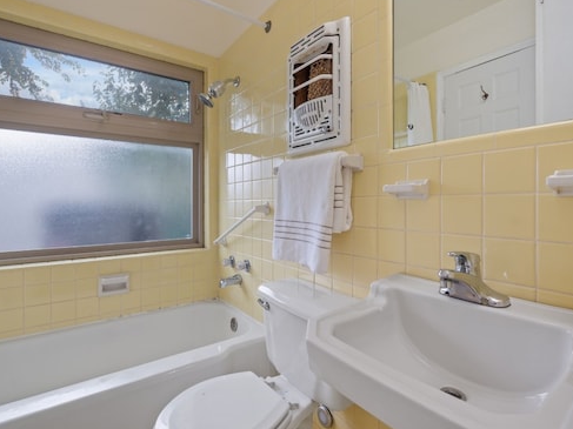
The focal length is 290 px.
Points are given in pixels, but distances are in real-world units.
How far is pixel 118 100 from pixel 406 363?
2147 mm

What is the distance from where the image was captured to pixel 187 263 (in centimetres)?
207

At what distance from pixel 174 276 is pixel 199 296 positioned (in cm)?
23

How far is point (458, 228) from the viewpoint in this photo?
0.82 metres

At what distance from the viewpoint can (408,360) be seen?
793mm

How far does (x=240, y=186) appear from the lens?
74.1 inches

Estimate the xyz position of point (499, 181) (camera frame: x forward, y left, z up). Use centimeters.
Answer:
(74, -55, 9)

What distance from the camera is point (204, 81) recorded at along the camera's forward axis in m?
2.20

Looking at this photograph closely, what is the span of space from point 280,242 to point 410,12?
0.97 meters

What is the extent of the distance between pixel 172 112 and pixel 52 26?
76 cm

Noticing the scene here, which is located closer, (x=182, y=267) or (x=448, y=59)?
(x=448, y=59)

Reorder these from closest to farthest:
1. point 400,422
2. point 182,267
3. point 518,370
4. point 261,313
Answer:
1. point 400,422
2. point 518,370
3. point 261,313
4. point 182,267

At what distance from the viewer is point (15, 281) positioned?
1568mm

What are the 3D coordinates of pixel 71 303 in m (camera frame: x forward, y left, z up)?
(1.69, 1.23, -0.51)

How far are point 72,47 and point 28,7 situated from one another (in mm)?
237

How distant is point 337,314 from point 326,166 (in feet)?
1.80

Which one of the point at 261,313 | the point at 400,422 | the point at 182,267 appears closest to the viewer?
the point at 400,422

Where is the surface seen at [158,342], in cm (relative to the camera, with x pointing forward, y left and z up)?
(191, 83, -83)

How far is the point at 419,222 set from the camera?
3.00 feet

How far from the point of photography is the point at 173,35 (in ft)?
6.27

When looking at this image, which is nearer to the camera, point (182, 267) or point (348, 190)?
point (348, 190)

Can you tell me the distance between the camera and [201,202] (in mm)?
2226

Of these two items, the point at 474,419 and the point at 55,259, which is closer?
the point at 474,419
